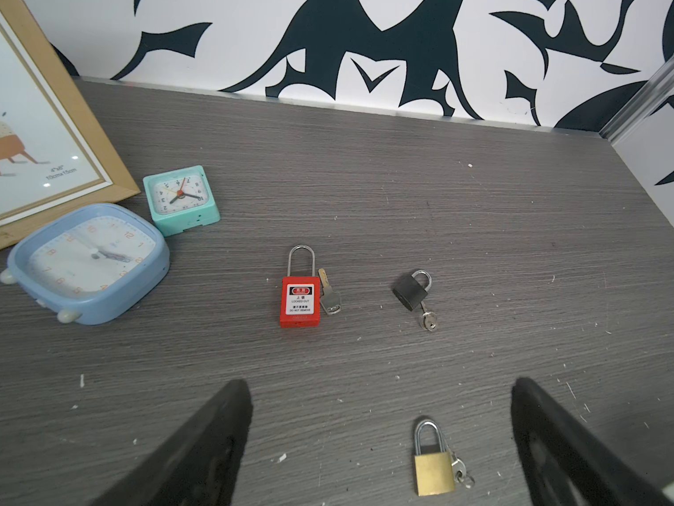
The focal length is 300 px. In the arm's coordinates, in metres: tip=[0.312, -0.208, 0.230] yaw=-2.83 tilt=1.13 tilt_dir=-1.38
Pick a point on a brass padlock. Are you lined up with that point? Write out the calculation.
Brass padlock: pixel (433, 474)
Going straight down, the gripper lands at: (317, 445)
Offset right in the image ≈ 0.103 m
Offset up in the image ≈ -0.020 m
Image right, in the arm's axes = (cos(yaw), sin(yaw)) = (cos(-2.83), sin(-2.83)) = (-0.952, -0.307)
Image up, in the arm's axes = (-sin(yaw), cos(yaw)) = (0.307, -0.952)
Move = offset right · image right + offset up · image up = 0.103 · (-0.952, -0.307) + (-0.020) · (0.307, -0.952) = (-0.104, -0.013) m
Target = tip + move = (0.312, -0.208) + (-0.104, -0.013) = (0.208, -0.221) m
Distance to move = √((-0.104)² + (-0.013)²) = 0.105 m
Lined up (within 0.02 m)? 0.105 ≥ 0.02, so no
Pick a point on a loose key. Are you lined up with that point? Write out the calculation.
Loose key: pixel (330, 301)
Going straight down, the gripper lands at: (317, 445)
Offset right in the image ≈ 0.001 m
Offset up in the image ≈ 0.124 m
Image right, in the arm's axes = (cos(yaw), sin(yaw)) = (cos(-2.83), sin(-2.83)) = (-0.952, -0.307)
Image up, in the arm's axes = (-sin(yaw), cos(yaw)) = (0.307, -0.952)
Move = offset right · image right + offset up · image up = 0.001 · (-0.952, -0.307) + 0.124 · (0.307, -0.952) = (0.037, -0.118) m
Target = tip + move = (0.312, -0.208) + (0.037, -0.118) = (0.349, -0.326) m
Distance to move = √(0.037² + (-0.118)²) = 0.124 m
Lined up (within 0.02 m)? 0.124 ≥ 0.02, so no
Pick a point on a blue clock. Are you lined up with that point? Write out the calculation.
Blue clock: pixel (89, 265)
Going straight down, the gripper lands at: (317, 445)
Offset right in the image ≈ -0.216 m
Offset up in the image ≈ 0.121 m
Image right, in the arm's axes = (cos(yaw), sin(yaw)) = (cos(-2.83), sin(-2.83)) = (-0.952, -0.307)
Image up, in the arm's axes = (-sin(yaw), cos(yaw)) = (0.307, -0.952)
Move = offset right · image right + offset up · image up = -0.216 · (-0.952, -0.307) + 0.121 · (0.307, -0.952) = (0.243, -0.049) m
Target = tip + move = (0.312, -0.208) + (0.243, -0.049) = (0.555, -0.257) m
Distance to move = √(0.243² + (-0.049)²) = 0.248 m
Lined up (within 0.02 m)? 0.248 ≥ 0.02, so no
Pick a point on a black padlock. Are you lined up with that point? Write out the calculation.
Black padlock: pixel (409, 291)
Going straight down, the gripper lands at: (317, 445)
Offset right in the image ≈ 0.091 m
Offset up in the image ≈ 0.139 m
Image right, in the arm's axes = (cos(yaw), sin(yaw)) = (cos(-2.83), sin(-2.83)) = (-0.952, -0.307)
Image up, in the arm's axes = (-sin(yaw), cos(yaw)) = (0.307, -0.952)
Move = offset right · image right + offset up · image up = 0.091 · (-0.952, -0.307) + 0.139 · (0.307, -0.952) = (-0.044, -0.160) m
Target = tip + move = (0.312, -0.208) + (-0.044, -0.160) = (0.268, -0.368) m
Distance to move = √((-0.044)² + (-0.160)²) = 0.166 m
Lined up (within 0.02 m)? 0.166 ≥ 0.02, so no
